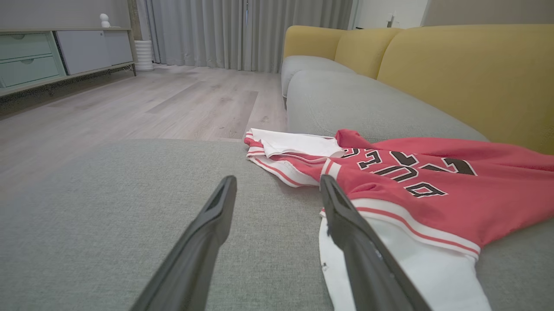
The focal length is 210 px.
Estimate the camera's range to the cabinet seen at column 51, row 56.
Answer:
142.0 centimetres
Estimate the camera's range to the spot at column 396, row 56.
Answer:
124.8 centimetres
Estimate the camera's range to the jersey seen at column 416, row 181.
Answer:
26.8 centimetres
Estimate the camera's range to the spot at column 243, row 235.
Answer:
19.2 centimetres
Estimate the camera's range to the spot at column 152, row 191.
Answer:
24.0 centimetres
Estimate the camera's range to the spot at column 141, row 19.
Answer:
286.0 centimetres
